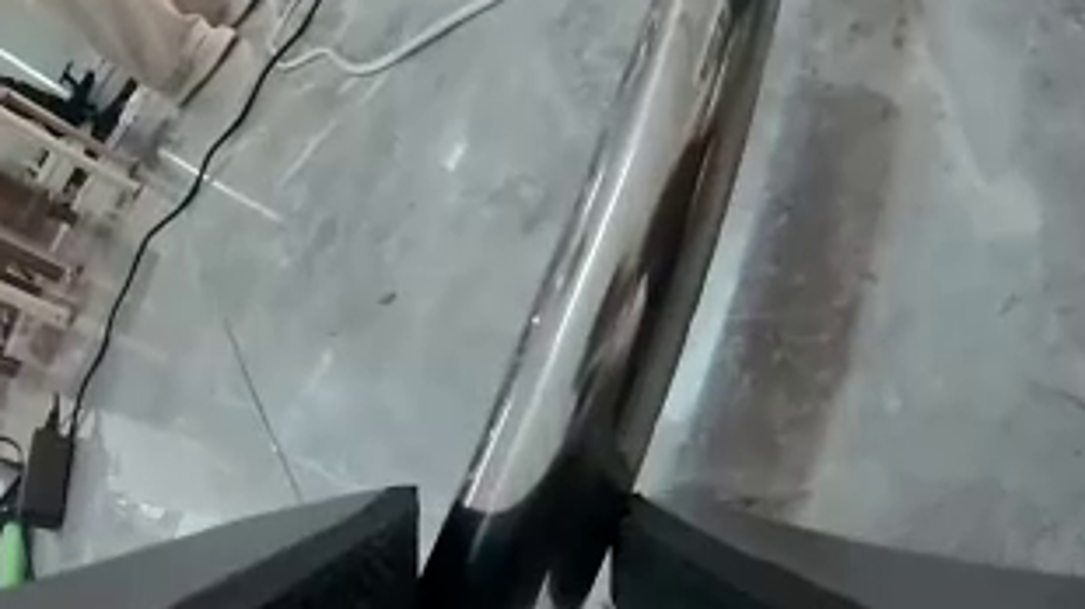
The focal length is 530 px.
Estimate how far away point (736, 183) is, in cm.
15.7
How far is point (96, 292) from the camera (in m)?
0.80
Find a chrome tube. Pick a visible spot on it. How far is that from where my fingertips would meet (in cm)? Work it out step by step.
Where the fingertips would meet: at (545, 477), depth: about 11.0 cm
Chrome tube: at (523, 540), depth: about 8.7 cm
Ahead = object depth - fingertip depth = 8.7 - 11.0 = -2.3 cm
Right of the fingertips: about -0.5 cm
Down from the fingertips: about 0.2 cm
Distance = sqrt(ahead^2 + right^2 + down^2) = sqrt((-2.3)^2 + (-0.5)^2 + 0.2^2) = 2.4 cm
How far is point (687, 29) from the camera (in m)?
0.10
